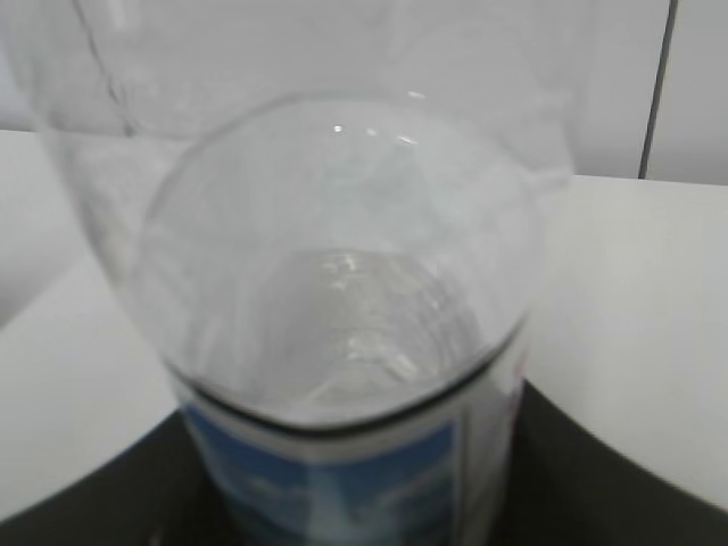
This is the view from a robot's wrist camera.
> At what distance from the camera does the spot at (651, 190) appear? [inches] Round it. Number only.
13
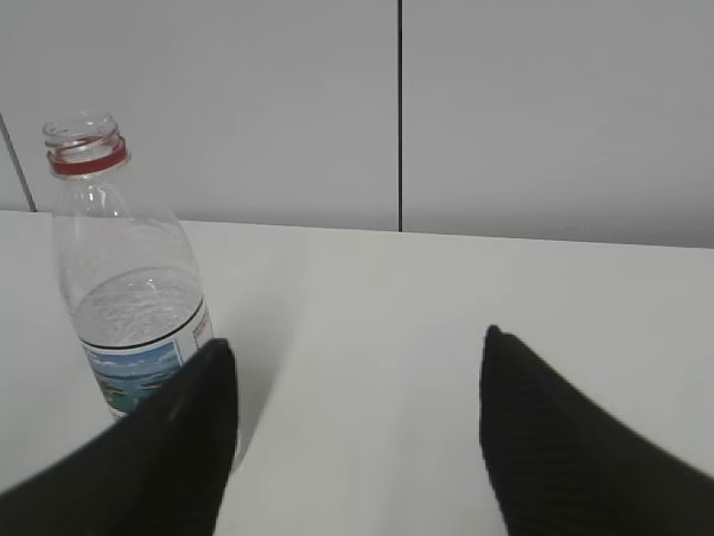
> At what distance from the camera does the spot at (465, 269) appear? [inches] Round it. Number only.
20
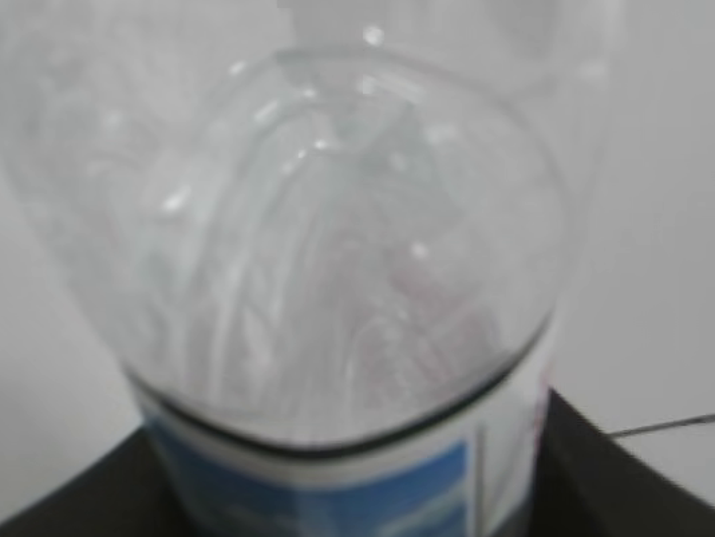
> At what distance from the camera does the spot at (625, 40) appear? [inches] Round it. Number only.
12
